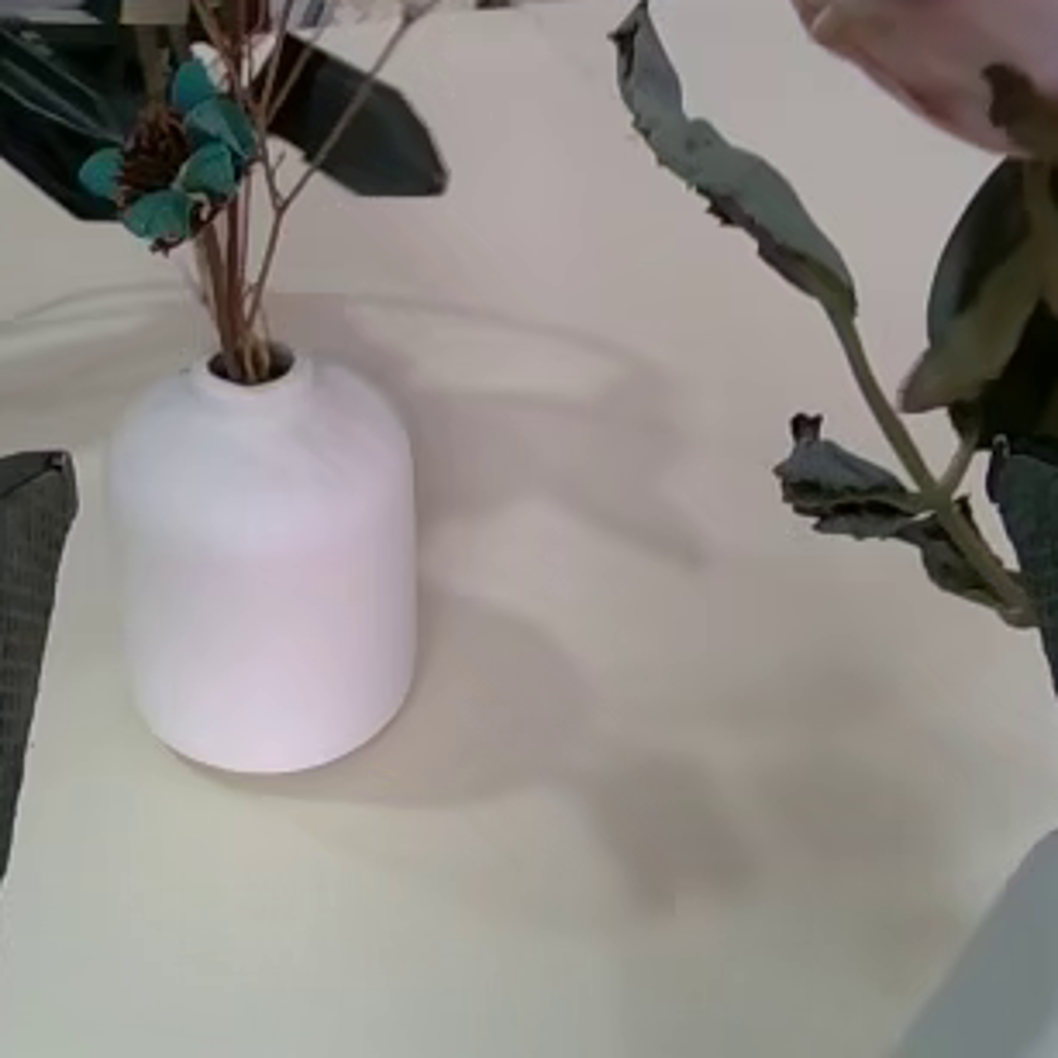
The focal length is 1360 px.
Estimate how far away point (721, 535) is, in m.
0.43
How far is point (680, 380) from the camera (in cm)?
49.1
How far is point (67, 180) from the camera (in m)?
0.31
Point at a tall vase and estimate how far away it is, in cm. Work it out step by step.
Position in the image: (260, 497)
Edge pixels: (118, 572), (414, 560)
Apparent size = √((414 - 118)² + (572 - 560)²) = 296 px
True size ≈ 7.1 cm
Depth = focal length · true size / apparent size = 1360 · 7.1 / 296 = 32.6 cm
